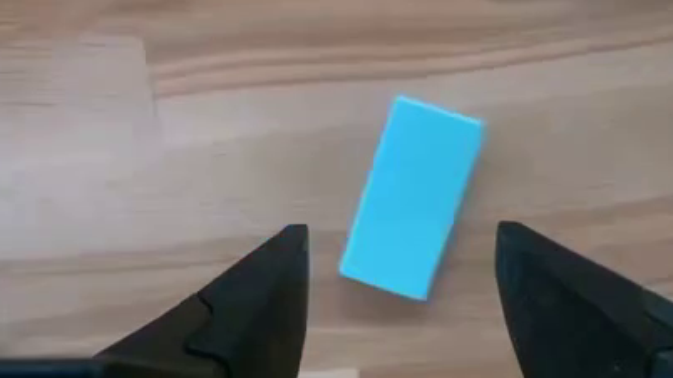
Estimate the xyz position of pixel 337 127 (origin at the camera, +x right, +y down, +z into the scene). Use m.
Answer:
(0.001, -0.021, 0.182)

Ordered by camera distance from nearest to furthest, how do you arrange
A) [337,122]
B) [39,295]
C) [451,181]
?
[451,181] < [337,122] < [39,295]

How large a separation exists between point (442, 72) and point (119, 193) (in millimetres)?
122

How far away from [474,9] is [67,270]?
0.173 meters

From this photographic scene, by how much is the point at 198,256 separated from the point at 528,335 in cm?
13.6

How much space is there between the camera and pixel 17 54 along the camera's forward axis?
7.58 inches

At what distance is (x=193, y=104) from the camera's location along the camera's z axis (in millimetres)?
187

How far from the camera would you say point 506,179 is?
0.583 ft

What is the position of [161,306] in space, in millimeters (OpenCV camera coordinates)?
(-64, 43, 206)

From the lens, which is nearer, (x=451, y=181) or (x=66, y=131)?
(x=451, y=181)

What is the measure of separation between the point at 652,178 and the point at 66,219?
20.4 centimetres

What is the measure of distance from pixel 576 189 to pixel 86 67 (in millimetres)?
172

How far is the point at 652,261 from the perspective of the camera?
17.6 cm

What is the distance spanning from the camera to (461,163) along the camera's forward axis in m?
0.159

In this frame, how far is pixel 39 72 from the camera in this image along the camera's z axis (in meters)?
0.193

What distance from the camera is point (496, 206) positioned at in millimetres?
180

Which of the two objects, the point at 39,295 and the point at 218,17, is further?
the point at 39,295

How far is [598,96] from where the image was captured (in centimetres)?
16.8

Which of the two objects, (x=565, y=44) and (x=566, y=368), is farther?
(x=565, y=44)

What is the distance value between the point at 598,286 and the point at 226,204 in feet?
0.459

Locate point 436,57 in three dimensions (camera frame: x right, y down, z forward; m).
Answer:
(0.032, -0.043, 0.173)

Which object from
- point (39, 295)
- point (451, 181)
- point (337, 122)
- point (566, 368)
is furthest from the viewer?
point (39, 295)

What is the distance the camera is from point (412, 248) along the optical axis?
0.165 m
